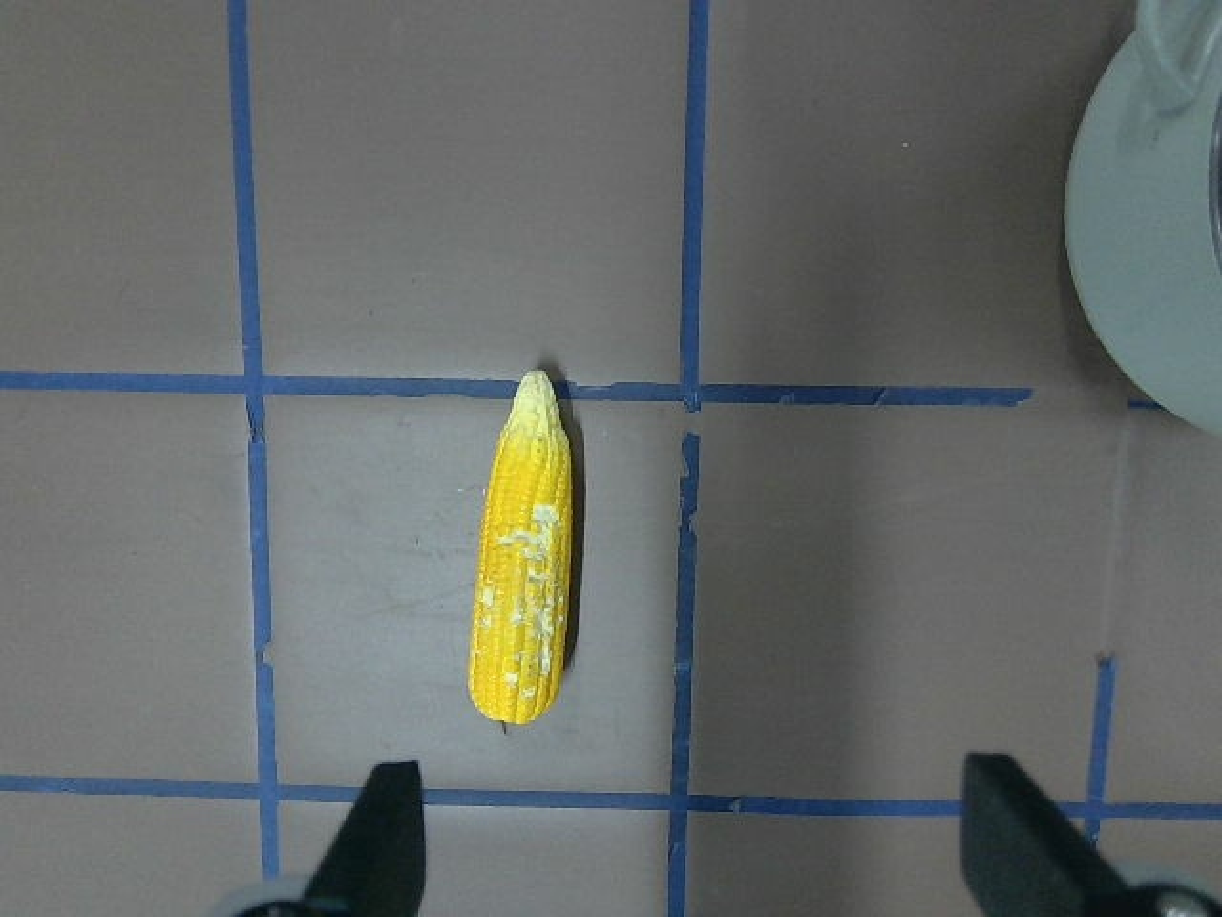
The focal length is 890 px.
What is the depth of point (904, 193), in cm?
46.4
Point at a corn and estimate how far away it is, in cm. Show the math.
Location: (520, 619)
Edges: (511, 723), (541, 371)
Size in pixels = √((541 − 511)² + (723 − 371)²) = 353 px
True size ≈ 18.3 cm
Depth = focal length × true size / size in pixels = 890 × 18.3 / 353 = 46.1 cm
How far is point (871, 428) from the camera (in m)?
0.48
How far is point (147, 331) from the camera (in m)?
0.48
